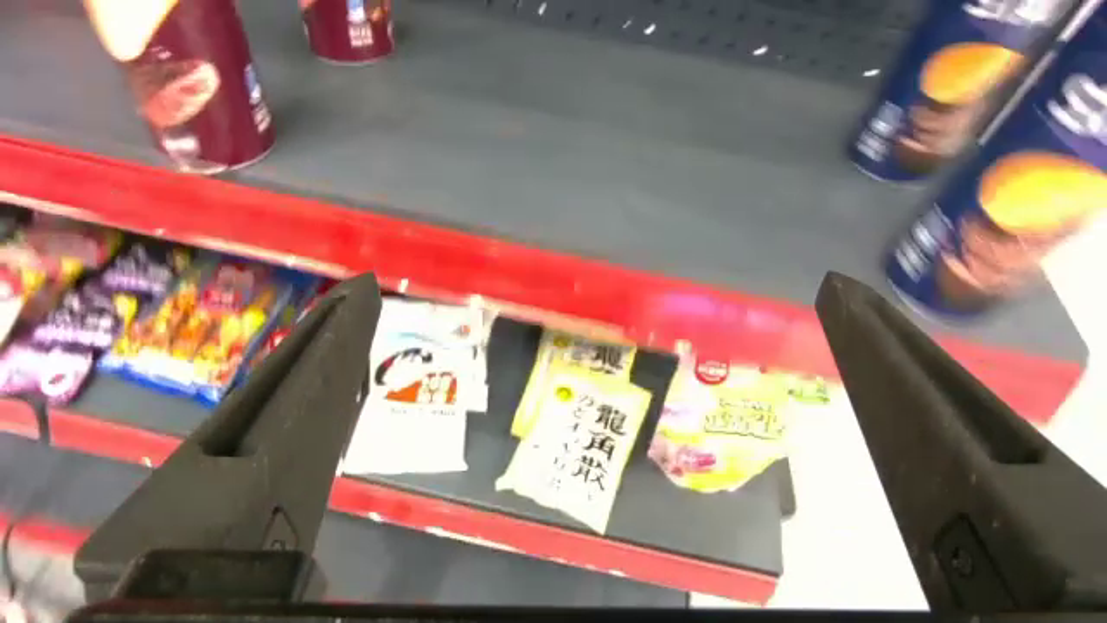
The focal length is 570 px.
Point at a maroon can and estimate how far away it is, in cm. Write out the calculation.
Pixel: (175, 40)
Edges: (134, 92), (249, 54)
Size in pixels = sqrt((249 - 134)^2 + (92 - 54)^2) = 121 px
Real size: about 5.9 cm
Distance = focal length * real size / size in pixels = 570 * 5.9 / 121 = 27.8 cm
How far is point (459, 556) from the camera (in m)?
1.001
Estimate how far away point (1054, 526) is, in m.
0.069
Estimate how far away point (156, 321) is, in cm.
72.7
